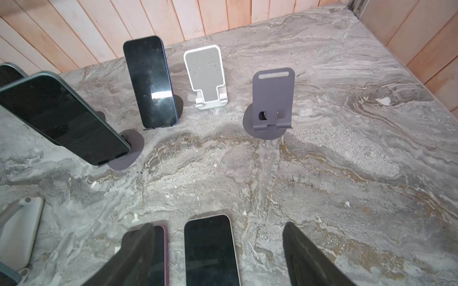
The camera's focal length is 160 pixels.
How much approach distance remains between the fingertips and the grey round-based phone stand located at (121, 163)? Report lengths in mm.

approximately 205 millimetres

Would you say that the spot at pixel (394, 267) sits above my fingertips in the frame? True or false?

false

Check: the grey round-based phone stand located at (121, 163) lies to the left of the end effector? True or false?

true

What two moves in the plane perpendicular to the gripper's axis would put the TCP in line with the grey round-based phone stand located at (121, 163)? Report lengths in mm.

left: 187 millimetres, down: 94 millimetres

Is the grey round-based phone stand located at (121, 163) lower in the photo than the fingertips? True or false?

false

